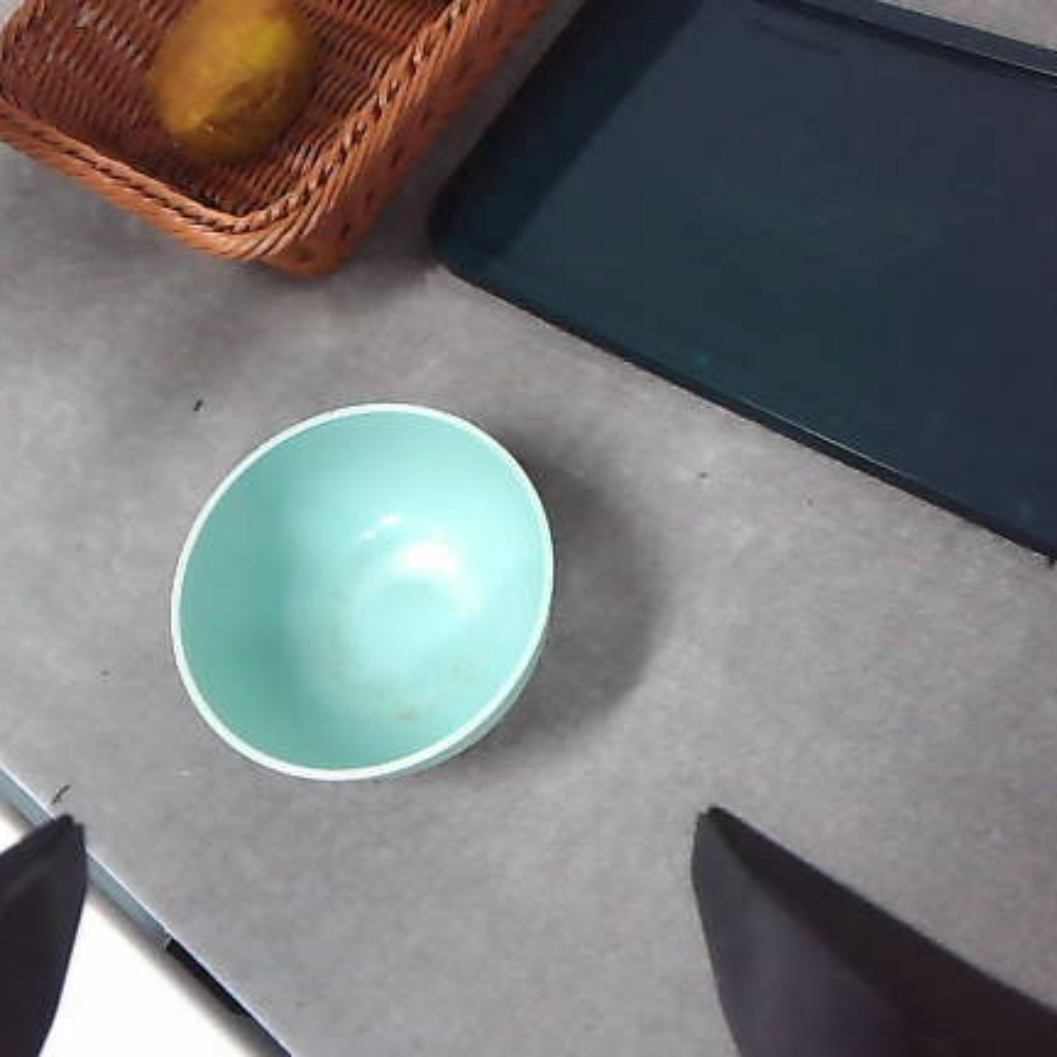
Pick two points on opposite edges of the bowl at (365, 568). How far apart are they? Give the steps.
Real size ≈ 12.1 cm
Edges: (172, 592), (551, 592)
Size in pixels = 551 - 172 = 379 px
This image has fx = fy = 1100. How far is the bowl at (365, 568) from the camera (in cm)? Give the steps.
Depth = focal length · real size / size in pixels = 1100 · 12.1 / 379 = 35.1 cm
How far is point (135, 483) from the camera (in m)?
0.435
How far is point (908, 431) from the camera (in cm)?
34.6
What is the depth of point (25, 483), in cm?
45.1
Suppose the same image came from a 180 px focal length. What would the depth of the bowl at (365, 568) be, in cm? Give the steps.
Depth = focal length · real size / size in pixels = 180 · 12.1 / 379 = 5.7 cm
